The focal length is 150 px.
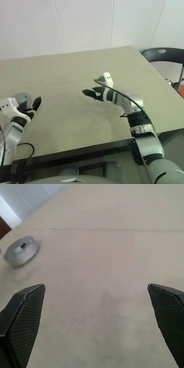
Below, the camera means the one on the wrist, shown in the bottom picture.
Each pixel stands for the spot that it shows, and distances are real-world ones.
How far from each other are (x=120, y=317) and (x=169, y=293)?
0.091m

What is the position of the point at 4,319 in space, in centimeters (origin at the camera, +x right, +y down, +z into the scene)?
(-3.5, 1.8, 5.8)

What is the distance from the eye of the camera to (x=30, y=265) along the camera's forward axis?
0.354m

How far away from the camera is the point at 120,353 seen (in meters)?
0.134

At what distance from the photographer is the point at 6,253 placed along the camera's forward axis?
396mm

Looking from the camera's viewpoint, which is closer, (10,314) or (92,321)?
(10,314)

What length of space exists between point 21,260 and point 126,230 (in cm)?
26.7

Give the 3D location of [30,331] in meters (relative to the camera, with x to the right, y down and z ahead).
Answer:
(-0.030, 0.027, 0.072)

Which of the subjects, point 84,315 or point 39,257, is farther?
point 39,257

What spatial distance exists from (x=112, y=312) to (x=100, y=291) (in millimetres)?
39

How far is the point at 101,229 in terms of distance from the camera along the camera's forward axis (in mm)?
307

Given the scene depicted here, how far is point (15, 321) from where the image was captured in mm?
59

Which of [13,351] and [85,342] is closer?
[13,351]

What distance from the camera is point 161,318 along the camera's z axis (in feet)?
0.287

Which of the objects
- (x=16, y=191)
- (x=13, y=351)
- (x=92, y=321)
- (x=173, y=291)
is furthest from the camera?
(x=16, y=191)

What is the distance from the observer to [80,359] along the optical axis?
0.152 meters

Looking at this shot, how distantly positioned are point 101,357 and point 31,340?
9.2 centimetres

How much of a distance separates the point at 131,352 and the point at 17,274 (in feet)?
1.071

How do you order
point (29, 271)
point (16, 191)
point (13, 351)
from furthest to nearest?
point (16, 191), point (29, 271), point (13, 351)

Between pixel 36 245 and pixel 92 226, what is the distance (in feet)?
0.558

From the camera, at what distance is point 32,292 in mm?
80

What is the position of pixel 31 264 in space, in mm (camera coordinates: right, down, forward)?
(-145, -27, 355)

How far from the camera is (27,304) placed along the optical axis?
0.070 meters
